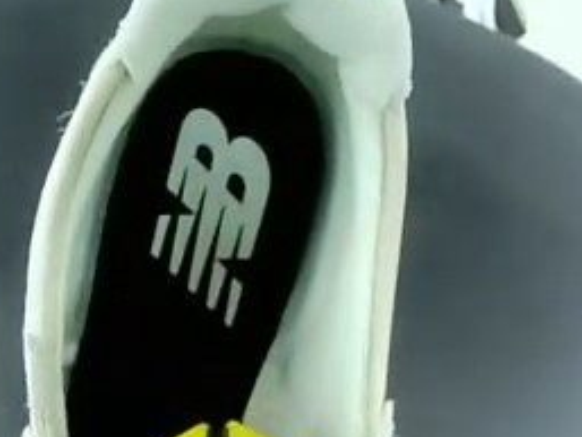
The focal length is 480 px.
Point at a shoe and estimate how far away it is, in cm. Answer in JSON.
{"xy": [216, 243], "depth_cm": 13.4}
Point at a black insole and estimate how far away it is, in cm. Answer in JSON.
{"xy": [223, 152], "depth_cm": 12.4}
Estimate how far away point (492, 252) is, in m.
0.189
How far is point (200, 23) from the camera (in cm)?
9.3
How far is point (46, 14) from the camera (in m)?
0.165
